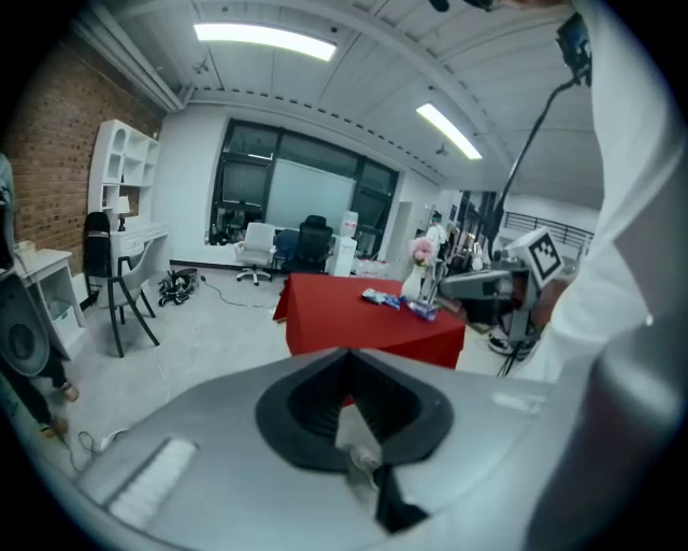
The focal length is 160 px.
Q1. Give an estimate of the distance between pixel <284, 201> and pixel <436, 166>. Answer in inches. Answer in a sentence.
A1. Between pixel <284, 201> and pixel <436, 166>, the distance is 135.1 inches.

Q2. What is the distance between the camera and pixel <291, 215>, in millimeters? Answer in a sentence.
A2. From the viewpoint of this photo, pixel <291, 215> is 2929 millimeters away.

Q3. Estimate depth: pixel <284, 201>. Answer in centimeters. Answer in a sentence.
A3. The estimated depth of pixel <284, 201> from the camera is 279.6 centimeters.

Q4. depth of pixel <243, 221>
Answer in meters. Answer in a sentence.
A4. Pixel <243, 221> sits 2.631 meters from the camera.

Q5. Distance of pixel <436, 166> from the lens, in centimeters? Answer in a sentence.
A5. Relative to the camera, pixel <436, 166> sits at a depth of 306.2 centimeters.

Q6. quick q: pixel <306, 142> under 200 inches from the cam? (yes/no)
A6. Yes.

